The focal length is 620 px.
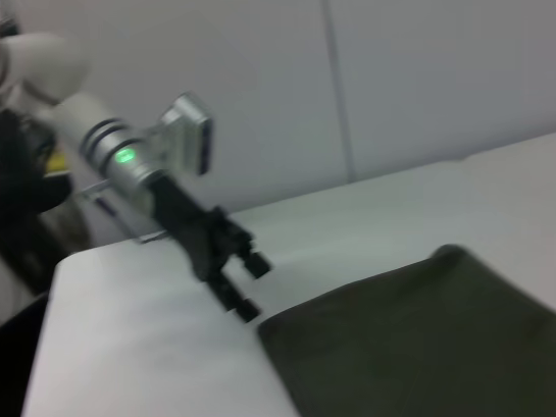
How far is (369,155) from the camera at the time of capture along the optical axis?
0.923 meters

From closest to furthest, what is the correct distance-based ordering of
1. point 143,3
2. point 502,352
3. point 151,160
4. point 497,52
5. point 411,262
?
point 502,352 → point 151,160 → point 411,262 → point 143,3 → point 497,52

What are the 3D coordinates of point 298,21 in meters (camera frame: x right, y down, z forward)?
(0.027, -0.249, 0.834)

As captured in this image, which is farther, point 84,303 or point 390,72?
point 390,72

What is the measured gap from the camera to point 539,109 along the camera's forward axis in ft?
3.118

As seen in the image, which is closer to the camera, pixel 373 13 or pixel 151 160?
pixel 151 160

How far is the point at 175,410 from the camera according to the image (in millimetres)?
492

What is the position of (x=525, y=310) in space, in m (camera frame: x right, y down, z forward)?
(0.207, 0.085, 0.523)

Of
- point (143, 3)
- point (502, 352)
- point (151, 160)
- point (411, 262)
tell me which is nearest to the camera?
point (502, 352)

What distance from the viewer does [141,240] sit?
33.57 inches

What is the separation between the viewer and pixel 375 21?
0.856 m

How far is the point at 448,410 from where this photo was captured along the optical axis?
43.1cm

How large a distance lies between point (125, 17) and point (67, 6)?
2.76 inches

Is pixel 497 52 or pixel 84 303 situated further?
pixel 497 52

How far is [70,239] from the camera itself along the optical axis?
2.125m

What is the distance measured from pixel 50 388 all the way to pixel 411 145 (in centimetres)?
61.0

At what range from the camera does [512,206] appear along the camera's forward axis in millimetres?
730

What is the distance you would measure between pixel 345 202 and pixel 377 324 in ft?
1.059

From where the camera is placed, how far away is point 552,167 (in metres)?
0.820

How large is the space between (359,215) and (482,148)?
280mm

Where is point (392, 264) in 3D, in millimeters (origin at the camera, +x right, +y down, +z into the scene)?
(120, 59, 650)

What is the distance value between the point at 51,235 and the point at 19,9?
1235mm

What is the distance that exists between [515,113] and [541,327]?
0.527m
